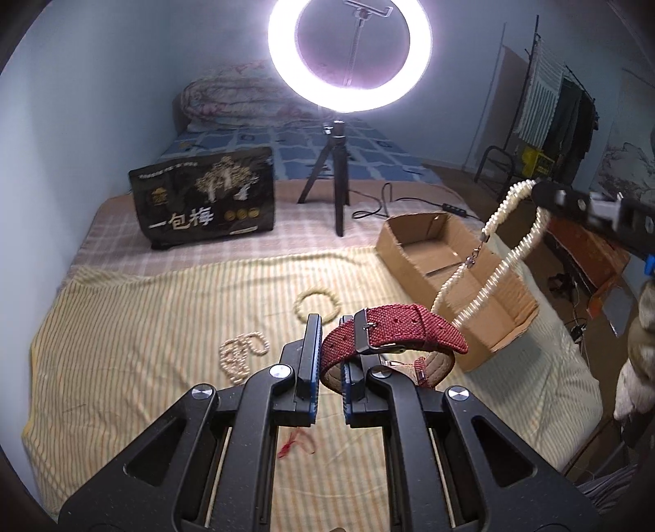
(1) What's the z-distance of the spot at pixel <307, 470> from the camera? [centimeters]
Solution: It's about 18.1cm away.
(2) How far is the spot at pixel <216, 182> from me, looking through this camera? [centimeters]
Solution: The spot at pixel <216, 182> sits about 35.0cm away.
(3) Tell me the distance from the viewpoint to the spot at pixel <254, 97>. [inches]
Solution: Estimated at 35.5in.
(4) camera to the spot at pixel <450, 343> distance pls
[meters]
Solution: 0.082m, roughly.
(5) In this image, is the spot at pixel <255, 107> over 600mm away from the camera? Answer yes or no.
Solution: Yes.
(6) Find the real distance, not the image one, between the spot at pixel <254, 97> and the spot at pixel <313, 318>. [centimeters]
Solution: 111.5cm or so.
